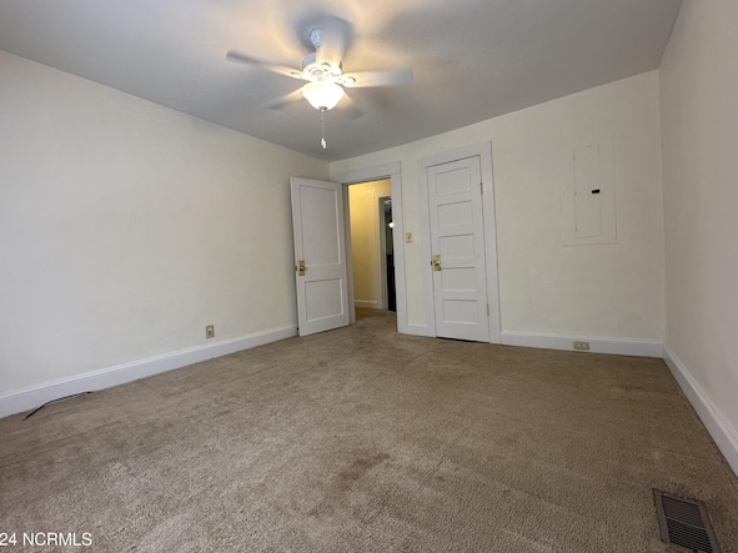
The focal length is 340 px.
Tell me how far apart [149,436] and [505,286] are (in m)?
3.28

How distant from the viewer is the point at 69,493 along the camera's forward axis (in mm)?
1533

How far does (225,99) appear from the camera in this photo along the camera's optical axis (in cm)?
302

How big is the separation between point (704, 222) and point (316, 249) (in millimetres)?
3728

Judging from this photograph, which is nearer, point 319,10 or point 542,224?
point 319,10

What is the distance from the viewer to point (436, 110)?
329 centimetres

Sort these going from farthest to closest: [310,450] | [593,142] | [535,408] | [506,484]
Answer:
[593,142] > [535,408] > [310,450] > [506,484]

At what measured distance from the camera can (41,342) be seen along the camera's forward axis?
257 centimetres

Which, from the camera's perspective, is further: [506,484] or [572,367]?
[572,367]

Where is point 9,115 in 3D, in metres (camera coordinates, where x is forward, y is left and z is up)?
(2.41, 2.59, 1.16)

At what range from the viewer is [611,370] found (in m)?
2.75

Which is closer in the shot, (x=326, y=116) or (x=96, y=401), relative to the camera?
(x=96, y=401)

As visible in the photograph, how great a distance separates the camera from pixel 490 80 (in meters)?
2.78

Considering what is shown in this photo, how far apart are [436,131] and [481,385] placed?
2769 mm

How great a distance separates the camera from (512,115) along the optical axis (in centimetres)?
344

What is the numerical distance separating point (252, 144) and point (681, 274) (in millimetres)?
4158

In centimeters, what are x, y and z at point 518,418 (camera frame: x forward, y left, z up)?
(205, -88, -83)

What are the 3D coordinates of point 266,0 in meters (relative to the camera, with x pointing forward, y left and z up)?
(1.86, 0.57, 1.54)

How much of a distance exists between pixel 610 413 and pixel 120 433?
115 inches

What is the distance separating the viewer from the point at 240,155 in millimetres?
3869

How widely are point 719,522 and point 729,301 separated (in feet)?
2.92

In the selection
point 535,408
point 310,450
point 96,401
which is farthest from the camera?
point 96,401

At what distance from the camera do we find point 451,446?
178 centimetres
